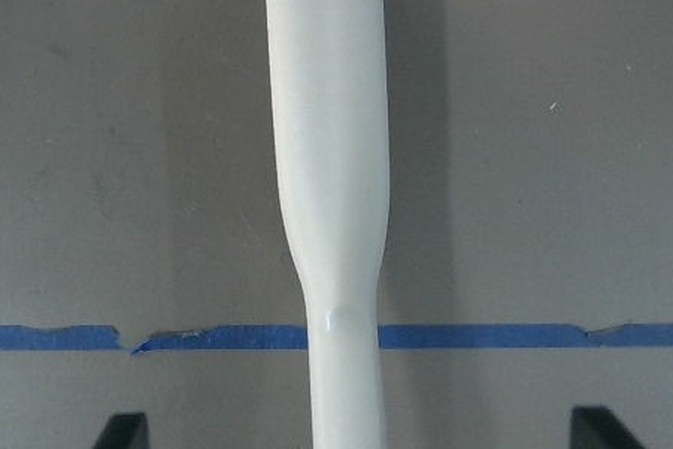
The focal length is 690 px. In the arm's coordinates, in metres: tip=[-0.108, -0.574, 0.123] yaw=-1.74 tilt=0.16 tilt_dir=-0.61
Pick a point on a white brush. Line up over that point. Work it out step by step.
White brush: pixel (332, 114)
Going straight down, the gripper lands at: (329, 363)
Offset right in the image ~ 0.003 m
Offset up in the image ~ 0.081 m
Image right, in the arm's axes = (cos(yaw), sin(yaw)) = (cos(-1.74), sin(-1.74)) = (-0.168, -0.986)
Image up, in the arm's axes = (-sin(yaw), cos(yaw)) = (0.986, -0.168)
Move = offset right * image right + offset up * image up = 0.003 * (-0.168, -0.986) + 0.081 * (0.986, -0.168) = (0.079, -0.017) m
New position = tip + move = (-0.108, -0.574) + (0.079, -0.017) = (-0.029, -0.591) m
Length of the move = sqrt(0.079**2 + (-0.017)**2) = 0.081 m
Lined up before the move (within 0.02 m)? 0.081 >= 0.02, so no
